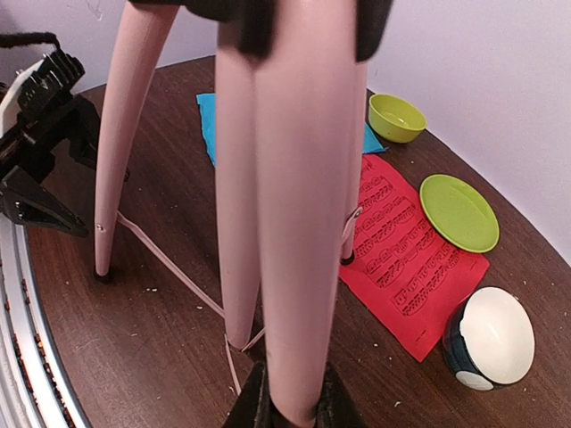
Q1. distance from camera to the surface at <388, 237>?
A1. About 376 millimetres

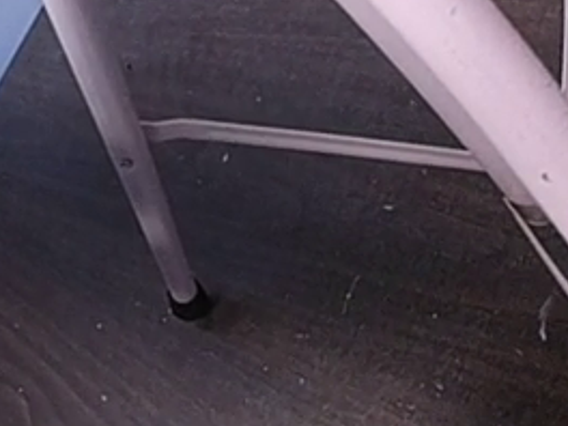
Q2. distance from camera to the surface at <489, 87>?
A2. About 93 millimetres

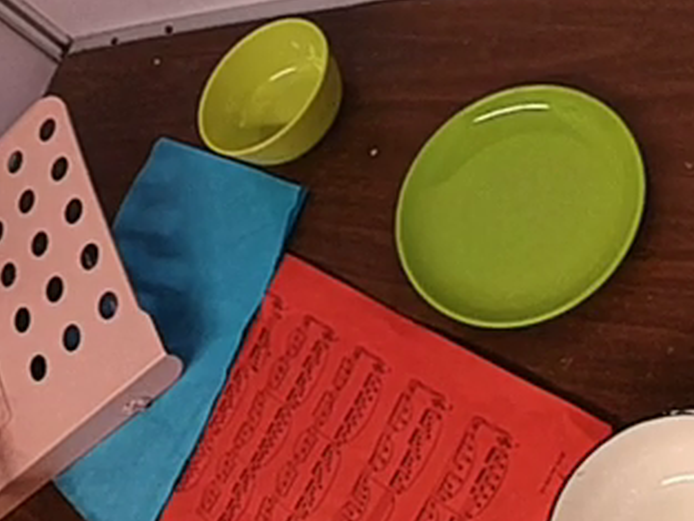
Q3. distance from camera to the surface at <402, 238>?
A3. About 450 millimetres

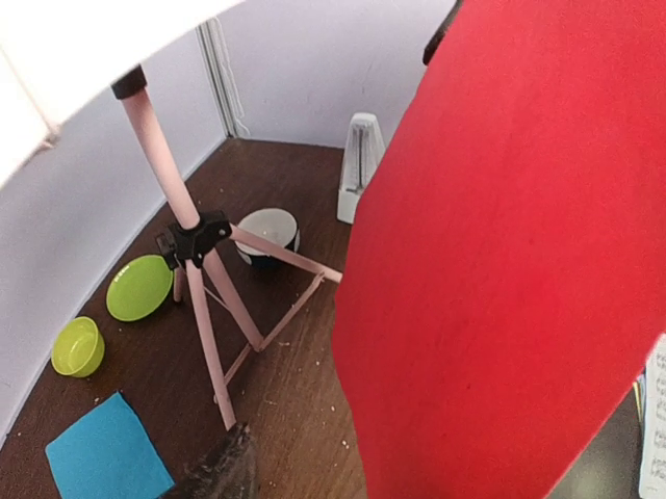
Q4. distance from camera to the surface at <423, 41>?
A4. About 627 millimetres

